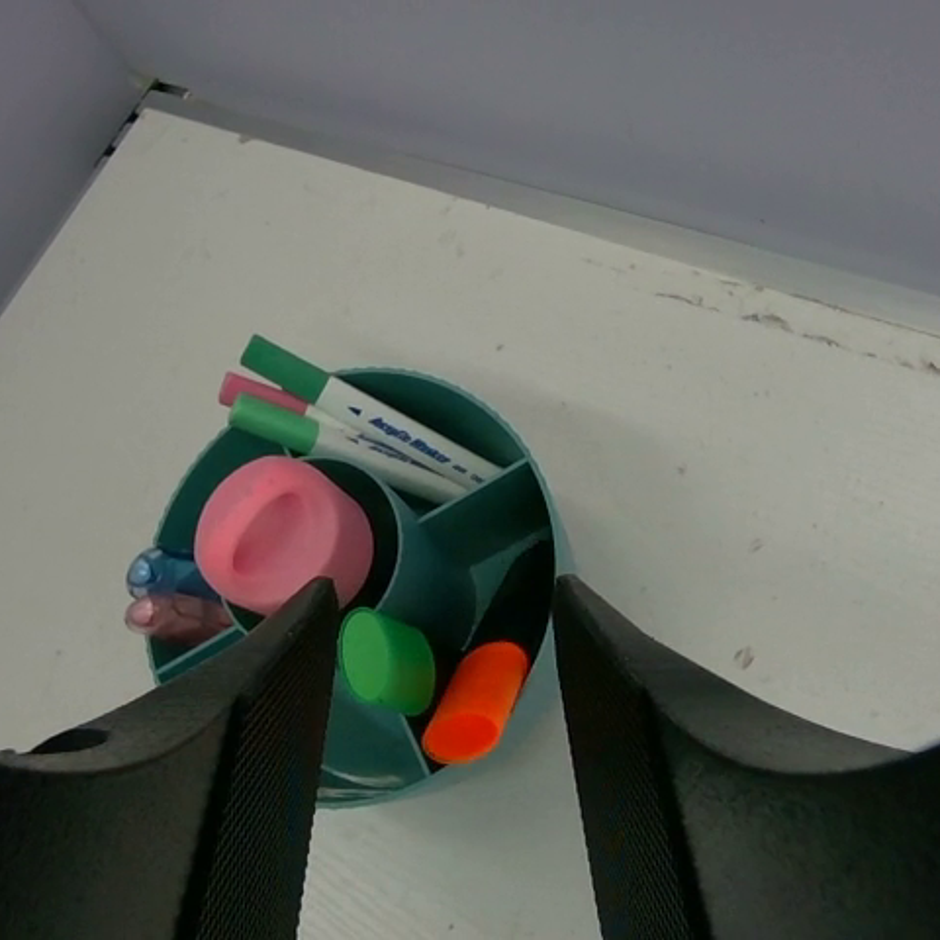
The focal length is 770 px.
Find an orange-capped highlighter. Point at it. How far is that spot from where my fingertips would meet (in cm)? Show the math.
Where the fingertips would meet: at (444, 574), depth ~ 14.9 cm
Orange-capped highlighter: at (476, 702), depth ~ 21.7 cm
Forward = object depth - fingertip depth = 21.7 - 14.9 = 6.8 cm
Right of the fingertips ~ 0.8 cm
Down from the fingertips ~ 4.4 cm
Straight-line distance = sqrt(forward**2 + right**2 + down**2) = sqrt(6.8**2 + 0.8**2 + 4.4**2) = 8.1 cm
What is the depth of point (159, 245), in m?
0.460
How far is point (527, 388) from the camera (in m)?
0.366
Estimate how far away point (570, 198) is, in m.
0.412
